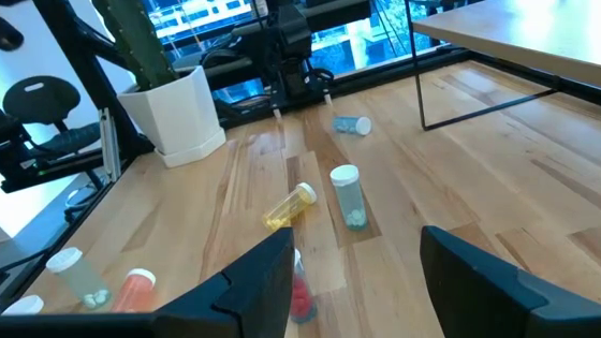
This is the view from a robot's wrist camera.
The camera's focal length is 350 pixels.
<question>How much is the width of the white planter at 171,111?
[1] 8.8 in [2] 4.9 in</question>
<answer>2</answer>
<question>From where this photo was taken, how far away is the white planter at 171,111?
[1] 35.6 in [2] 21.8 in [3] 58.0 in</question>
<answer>2</answer>
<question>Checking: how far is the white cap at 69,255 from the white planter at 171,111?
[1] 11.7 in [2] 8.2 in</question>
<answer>1</answer>
